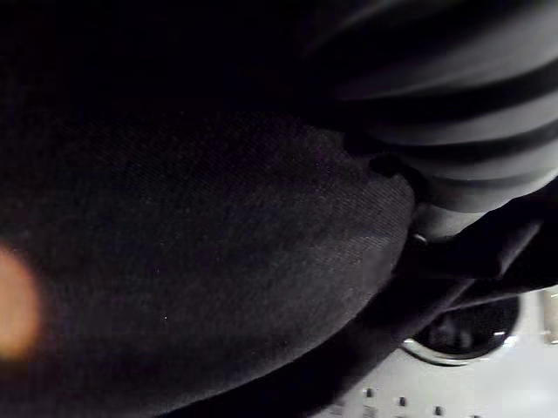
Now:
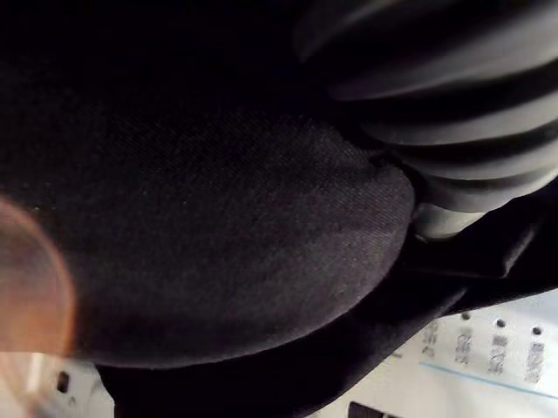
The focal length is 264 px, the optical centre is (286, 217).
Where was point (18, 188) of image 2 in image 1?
moved
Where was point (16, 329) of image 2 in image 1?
out of view
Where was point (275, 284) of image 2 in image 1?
moved
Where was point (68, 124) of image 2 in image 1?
moved
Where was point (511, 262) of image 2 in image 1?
on the gripper
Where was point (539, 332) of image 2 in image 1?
out of view
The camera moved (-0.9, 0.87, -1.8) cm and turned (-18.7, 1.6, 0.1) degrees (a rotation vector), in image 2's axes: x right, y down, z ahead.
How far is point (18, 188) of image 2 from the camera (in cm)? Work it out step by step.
Same point in image 1: it moved, so can't triangulate
Depth by eye ≈ 6.1 cm
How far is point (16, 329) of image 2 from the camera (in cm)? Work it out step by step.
Same point in image 1: out of view, so can't triangulate
Depth by eye ≈ 7.5 cm
